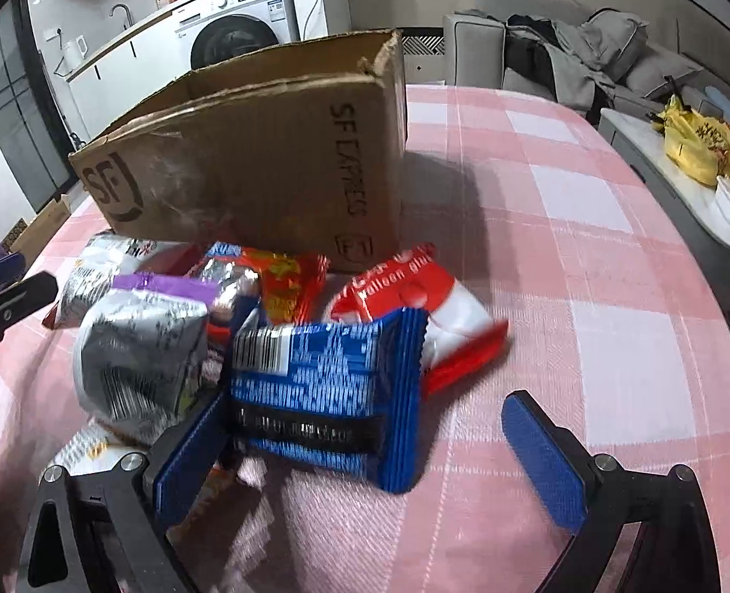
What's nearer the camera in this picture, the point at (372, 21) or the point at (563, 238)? The point at (563, 238).
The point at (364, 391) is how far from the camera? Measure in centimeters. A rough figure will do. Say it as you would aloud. Eleven centimetres.
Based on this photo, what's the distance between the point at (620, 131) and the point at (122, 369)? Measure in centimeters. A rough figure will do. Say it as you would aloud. One hundred ten centimetres.
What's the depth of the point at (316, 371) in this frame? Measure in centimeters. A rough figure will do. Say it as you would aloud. Eleven centimetres.
